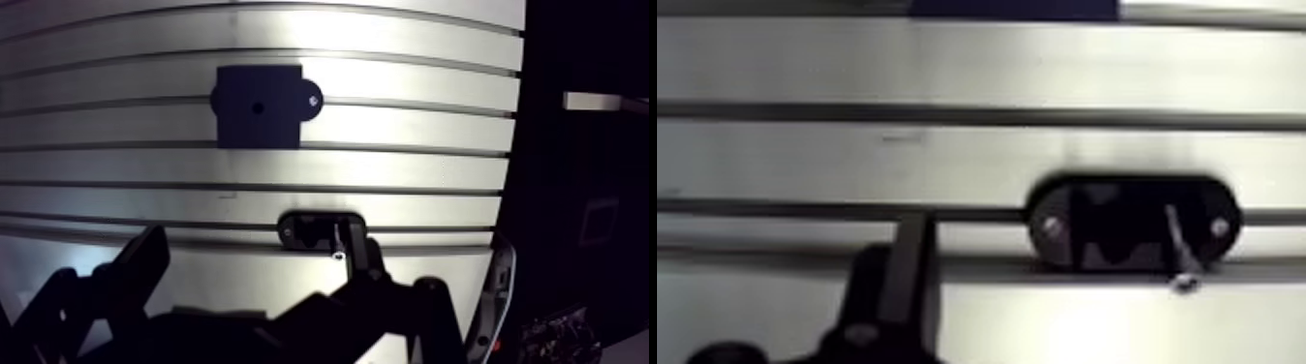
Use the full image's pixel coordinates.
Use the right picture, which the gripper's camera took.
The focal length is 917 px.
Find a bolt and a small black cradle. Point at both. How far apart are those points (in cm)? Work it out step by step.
Bolt: at (1185, 281), depth: about 42.7 cm
Small black cradle: at (1092, 220), depth: about 42.4 cm
Difference across the image: about 5.5 cm
Depth difference = 42.7 - 42.4 = 0.3 cm
Straight-line distance = sqrt(difference across the image^2 + depth difference^2) = sqrt(5.5^2 + 0.3^2) = 5.5 cm
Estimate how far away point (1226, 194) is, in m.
0.428
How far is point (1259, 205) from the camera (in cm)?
43.9
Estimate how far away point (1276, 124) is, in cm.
42.8
